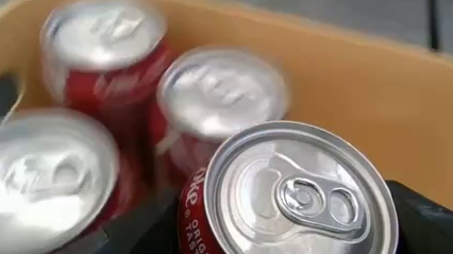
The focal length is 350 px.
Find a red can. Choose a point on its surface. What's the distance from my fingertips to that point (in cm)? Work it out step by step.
Where the fingertips would meet: at (270, 201), depth: about 10.9 cm
Red can: at (287, 219), depth: about 8.9 cm
Ahead = object depth - fingertip depth = 8.9 - 10.9 = -2.0 cm
Right of the fingertips: about 0.2 cm
Down from the fingertips: about 0.1 cm
Distance = sqrt(ahead^2 + right^2 + down^2) = sqrt((-2.0)^2 + 0.2^2 + 0.1^2) = 2.0 cm
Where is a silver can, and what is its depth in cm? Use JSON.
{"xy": [22, 190], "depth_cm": 10.5}
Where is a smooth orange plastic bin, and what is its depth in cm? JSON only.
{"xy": [440, 127], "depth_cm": 19.1}
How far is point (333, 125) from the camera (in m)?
0.21
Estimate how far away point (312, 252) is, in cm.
8.5
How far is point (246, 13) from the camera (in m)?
0.19
